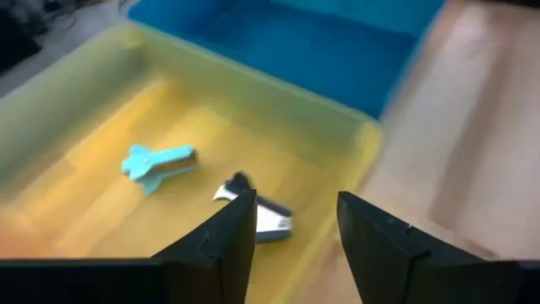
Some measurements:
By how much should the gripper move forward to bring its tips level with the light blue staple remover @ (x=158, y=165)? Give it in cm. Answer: 9.6 cm
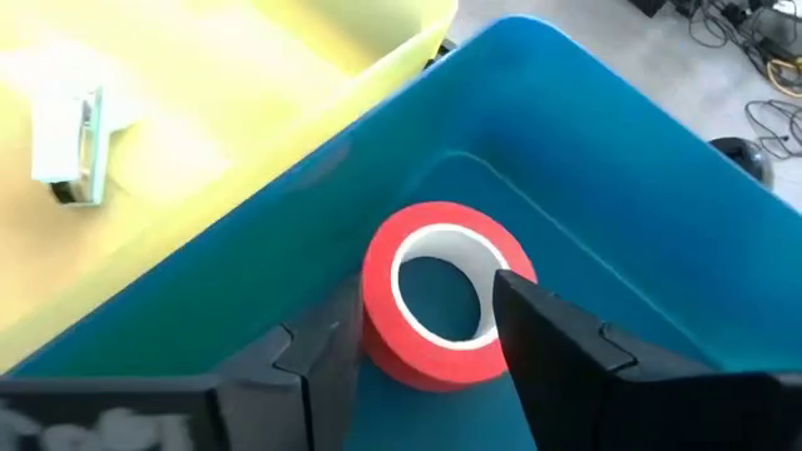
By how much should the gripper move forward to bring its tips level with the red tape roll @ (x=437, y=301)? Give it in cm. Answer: 3.8 cm
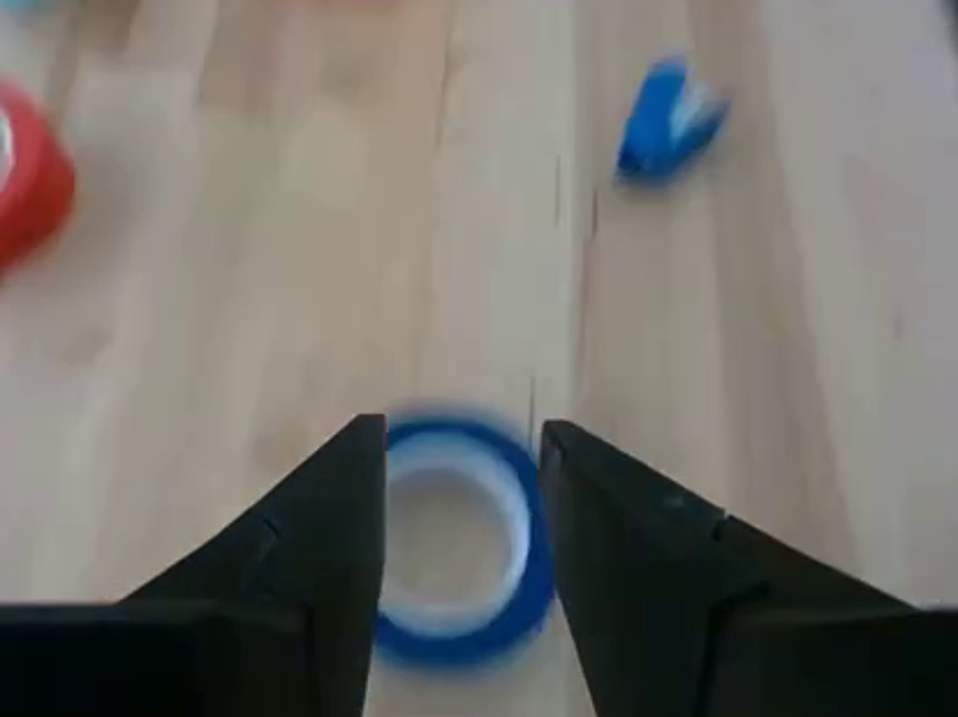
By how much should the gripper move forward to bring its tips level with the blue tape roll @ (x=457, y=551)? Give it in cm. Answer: 6.8 cm
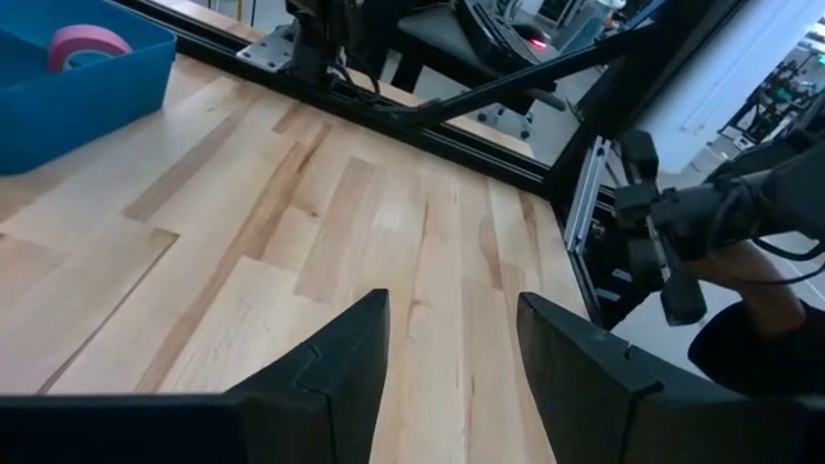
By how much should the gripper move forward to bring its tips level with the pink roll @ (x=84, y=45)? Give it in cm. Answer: 26.2 cm
